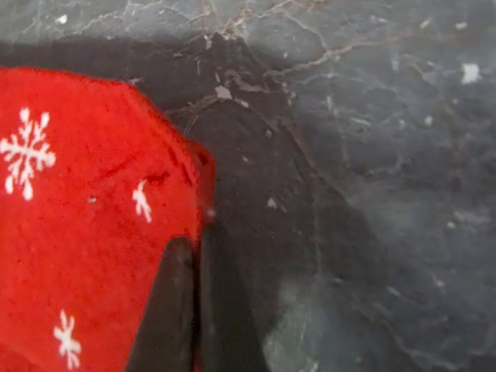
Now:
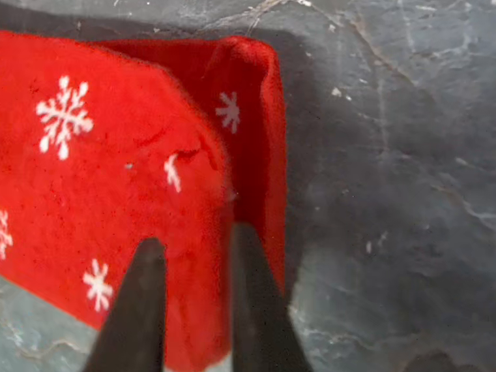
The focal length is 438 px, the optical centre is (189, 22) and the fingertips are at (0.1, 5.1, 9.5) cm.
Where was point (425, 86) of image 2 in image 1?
[359, 205]
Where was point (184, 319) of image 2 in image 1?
out of view
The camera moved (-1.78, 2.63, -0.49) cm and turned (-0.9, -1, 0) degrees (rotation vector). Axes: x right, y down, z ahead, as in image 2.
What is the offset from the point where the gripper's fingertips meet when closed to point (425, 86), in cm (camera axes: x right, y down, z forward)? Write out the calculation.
In image 1: (359, 205)
Lens distortion: small
Corrected for the turn = (359, 205) rotated by (0.9, 1, 0) degrees = (367, 198)
Disparity in y = 198 - 86 = 112 px
Pixels from centre = 198 - 22 = 176 px
Depth = (focal length * move down - pixels from centre * move ahead) / disparity = (438 * 2.63 - 176 * (-0.49)) / 112 = (1151.94 - (-86.24)) / 112 = 1238.18 / 112 = 11.1 cm
Right of the camera = (x - centre x) * depth / focal length = (425 - 189) * 11.1 / 438 = 6.0 cm
Down from the camera = (y - centre y) * depth / focal length = (86 - 22) * 11.1 / 438 = 1.6 cm
Offset = (right, down, depth) - fingertips = (6.0, 1.6, 11.1) - (0.1, 5.1, 9.5) = (5.9, -3.5, 1.6) cm
Is that point where the fingertips would close? no
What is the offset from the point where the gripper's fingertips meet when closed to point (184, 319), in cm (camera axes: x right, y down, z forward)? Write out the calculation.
In image 1: out of view, so can't triangulate
Depth by eye ≈ 11.5 cm
Right of the camera ≈ -0.1 cm
Down from the camera ≈ 7.3 cm
Offset = (right, down, depth) - fingertips = (-0.1, 7.3, 11.5) - (0.1, 5.1, 9.5) = (-0.2, 2.2, 2.0) cm
Is that point where the fingertips would close? no
